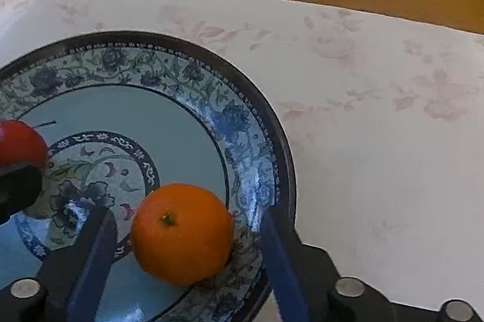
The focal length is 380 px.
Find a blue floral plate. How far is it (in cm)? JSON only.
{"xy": [128, 61], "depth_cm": 19.7}
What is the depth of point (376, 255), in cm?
13.3
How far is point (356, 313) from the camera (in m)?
0.065
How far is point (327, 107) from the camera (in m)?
0.181
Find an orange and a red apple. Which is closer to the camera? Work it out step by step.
Orange: at (184, 234), depth ≈ 11.7 cm
Red apple: at (13, 144), depth ≈ 14.7 cm
Depths: 11.7 < 14.7
Answer: orange
